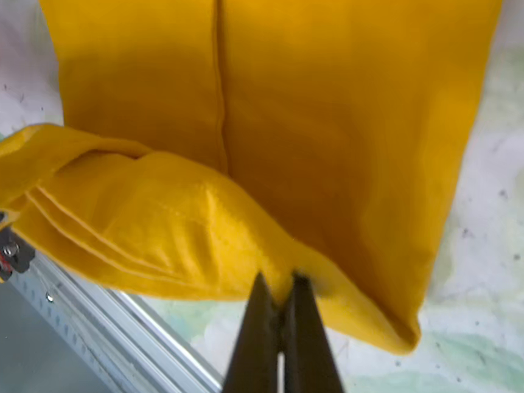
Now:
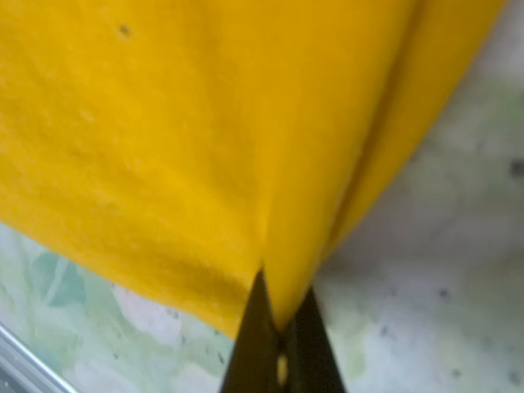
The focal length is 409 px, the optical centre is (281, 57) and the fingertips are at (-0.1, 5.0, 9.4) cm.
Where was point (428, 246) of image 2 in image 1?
[490, 159]
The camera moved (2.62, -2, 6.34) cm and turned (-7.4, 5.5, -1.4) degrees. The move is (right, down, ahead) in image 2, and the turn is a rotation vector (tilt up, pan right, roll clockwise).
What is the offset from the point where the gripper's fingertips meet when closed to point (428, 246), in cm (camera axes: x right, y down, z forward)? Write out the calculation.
In image 1: (490, 159)
Lens distortion: small
Without the rotation = (490, 159) rotated by (7.4, -5.5, 1.4) degrees = (437, 106)
Disparity in y = 106 − 246 = -140 px
Pixels from centre = 106 − 57 = 49 px
Depth = (focal length × move down − pixels from centre × move ahead) ÷ disparity = (409 × (-2) − 49 × 6.34) ÷ (-140) = (-818 − 310.66) ÷ (-140) = -1128.66 ÷ (-140) = 8.1 cm
Right of the camera ≈ 2.9 cm
Down from the camera ≈ 3.5 cm
From the fingertips = (right, down, depth) − fingertips = (2.9, 3.5, 8.1) − (-0.1, 5.0, 9.4) = (3.0, -1.5, -1.3) cm
Between the fingers? no
